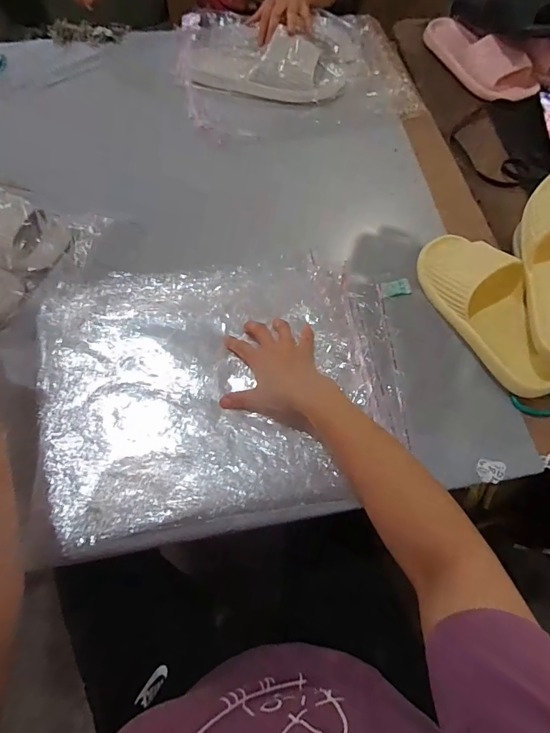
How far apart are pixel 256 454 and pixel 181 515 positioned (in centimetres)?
10.4

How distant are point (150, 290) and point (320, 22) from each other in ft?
2.027

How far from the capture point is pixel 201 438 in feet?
1.564

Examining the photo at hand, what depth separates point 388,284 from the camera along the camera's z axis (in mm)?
569

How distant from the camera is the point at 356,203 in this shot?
651 millimetres

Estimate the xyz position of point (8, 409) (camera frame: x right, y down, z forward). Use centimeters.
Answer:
(-32.5, 5.2, 49.6)

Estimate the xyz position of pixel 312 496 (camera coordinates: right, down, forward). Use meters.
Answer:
(0.042, 0.145, 0.454)

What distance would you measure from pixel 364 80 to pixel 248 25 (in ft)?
0.867

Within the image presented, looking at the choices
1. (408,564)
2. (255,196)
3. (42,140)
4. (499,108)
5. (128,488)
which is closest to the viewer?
(408,564)

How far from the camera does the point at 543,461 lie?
0.476 meters

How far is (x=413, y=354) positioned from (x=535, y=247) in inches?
7.16

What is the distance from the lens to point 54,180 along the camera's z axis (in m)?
0.861

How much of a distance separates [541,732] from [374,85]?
2.818ft

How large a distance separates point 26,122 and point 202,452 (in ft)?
2.503

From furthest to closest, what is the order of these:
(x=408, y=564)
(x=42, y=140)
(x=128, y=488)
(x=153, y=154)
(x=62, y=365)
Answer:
(x=153, y=154) > (x=42, y=140) > (x=62, y=365) > (x=128, y=488) > (x=408, y=564)

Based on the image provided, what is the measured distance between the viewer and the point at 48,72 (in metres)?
0.802

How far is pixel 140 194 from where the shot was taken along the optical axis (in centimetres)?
103.4

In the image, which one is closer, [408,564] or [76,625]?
[408,564]

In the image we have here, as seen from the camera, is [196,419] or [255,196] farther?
[255,196]

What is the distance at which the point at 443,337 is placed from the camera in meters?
0.520

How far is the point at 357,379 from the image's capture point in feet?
1.621

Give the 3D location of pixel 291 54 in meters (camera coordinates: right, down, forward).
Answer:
(0.029, -0.549, 0.717)

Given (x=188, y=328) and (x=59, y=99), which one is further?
(x=59, y=99)
